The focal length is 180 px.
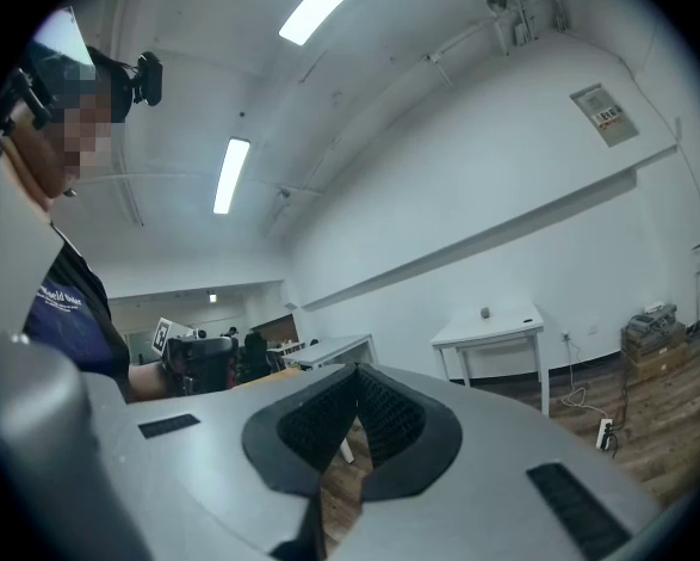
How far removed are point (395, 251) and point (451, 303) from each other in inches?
34.98

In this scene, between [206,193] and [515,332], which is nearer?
[515,332]

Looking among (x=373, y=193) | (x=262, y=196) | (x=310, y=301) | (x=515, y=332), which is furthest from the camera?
(x=310, y=301)

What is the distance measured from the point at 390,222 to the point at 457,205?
0.80 m

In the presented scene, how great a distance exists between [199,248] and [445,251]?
432.5 centimetres

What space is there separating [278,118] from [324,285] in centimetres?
256.9

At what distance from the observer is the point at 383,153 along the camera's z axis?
2023 millimetres

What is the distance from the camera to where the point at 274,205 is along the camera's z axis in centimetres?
325.1

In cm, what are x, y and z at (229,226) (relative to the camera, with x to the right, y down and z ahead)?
(-260.6, -116.2, 341.5)

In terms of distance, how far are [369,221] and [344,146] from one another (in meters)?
1.11

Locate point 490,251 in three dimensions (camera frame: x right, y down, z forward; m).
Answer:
(1.390, -0.290, 1.482)

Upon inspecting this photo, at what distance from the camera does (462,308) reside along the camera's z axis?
174.0cm

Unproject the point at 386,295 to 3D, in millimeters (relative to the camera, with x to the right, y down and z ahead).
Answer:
(513, 208, 2456)

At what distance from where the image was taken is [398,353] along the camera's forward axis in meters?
2.38

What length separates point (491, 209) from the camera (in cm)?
128.6

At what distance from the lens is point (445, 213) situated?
160.7 cm

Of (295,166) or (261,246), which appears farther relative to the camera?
(261,246)

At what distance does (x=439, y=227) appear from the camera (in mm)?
1672

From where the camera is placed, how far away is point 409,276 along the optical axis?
7.164 ft

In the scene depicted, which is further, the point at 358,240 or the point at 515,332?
the point at 358,240

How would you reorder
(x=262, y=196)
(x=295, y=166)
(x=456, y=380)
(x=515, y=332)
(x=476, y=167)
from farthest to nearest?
(x=262, y=196) > (x=295, y=166) > (x=456, y=380) > (x=476, y=167) > (x=515, y=332)

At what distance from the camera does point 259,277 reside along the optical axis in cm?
361.4

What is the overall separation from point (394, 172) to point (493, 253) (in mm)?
1460
